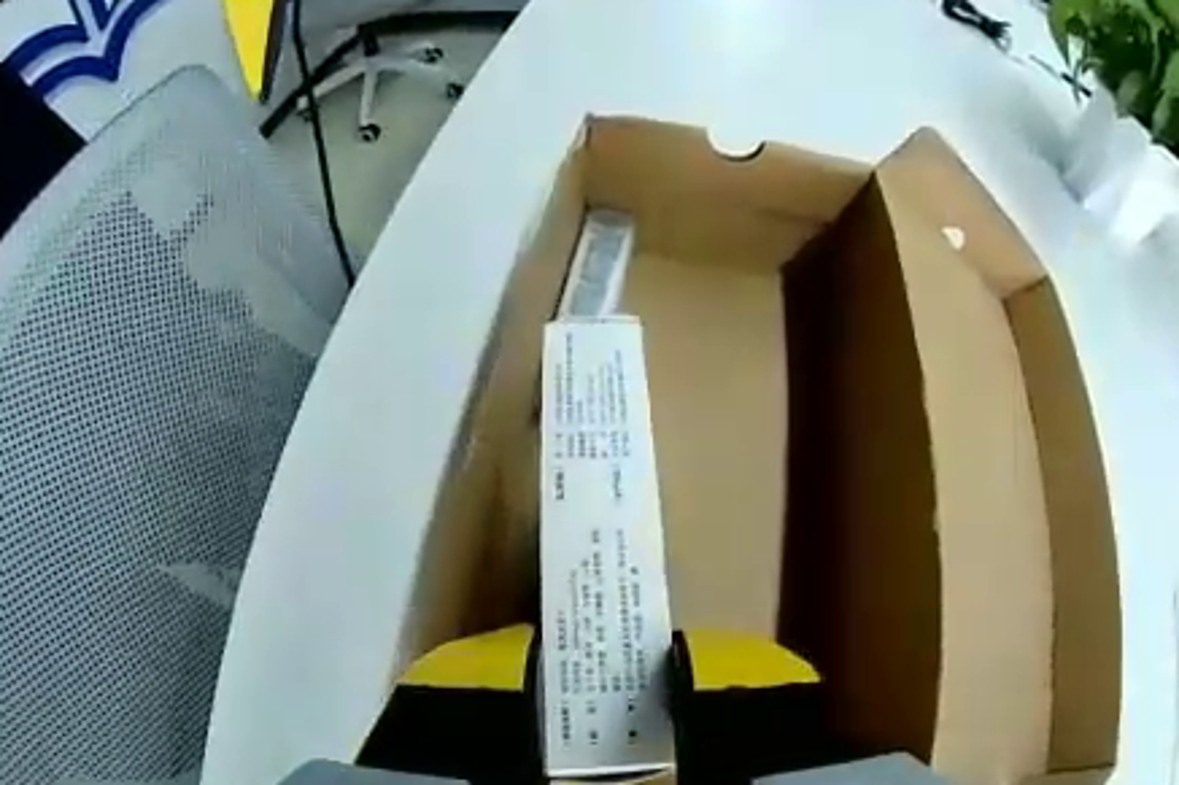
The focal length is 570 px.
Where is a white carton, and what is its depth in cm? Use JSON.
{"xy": [602, 554], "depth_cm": 12.3}
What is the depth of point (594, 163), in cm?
28.6
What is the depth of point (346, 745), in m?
0.189
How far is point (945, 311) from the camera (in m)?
0.233
